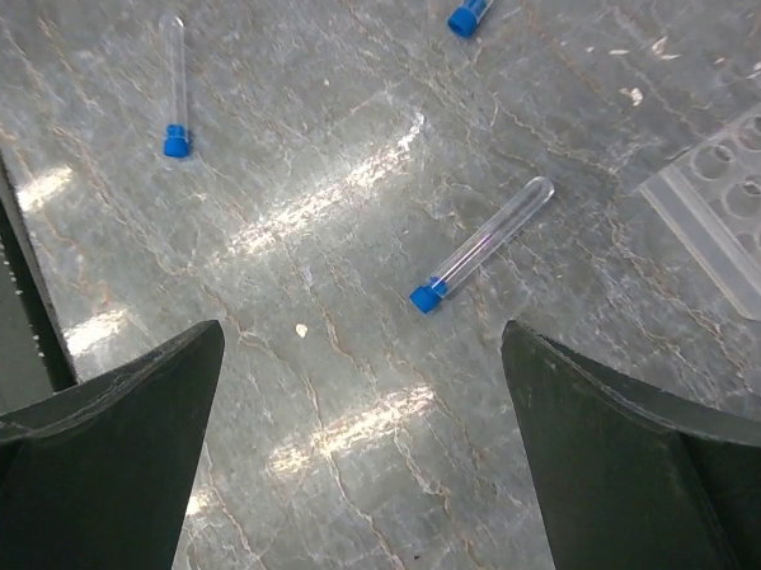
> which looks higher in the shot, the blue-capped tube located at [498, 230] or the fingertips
The blue-capped tube located at [498, 230].
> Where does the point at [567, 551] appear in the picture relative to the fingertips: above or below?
Below.
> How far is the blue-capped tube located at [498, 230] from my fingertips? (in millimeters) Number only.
124
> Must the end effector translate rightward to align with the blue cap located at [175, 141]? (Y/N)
N.
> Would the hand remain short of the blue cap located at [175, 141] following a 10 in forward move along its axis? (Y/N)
N.
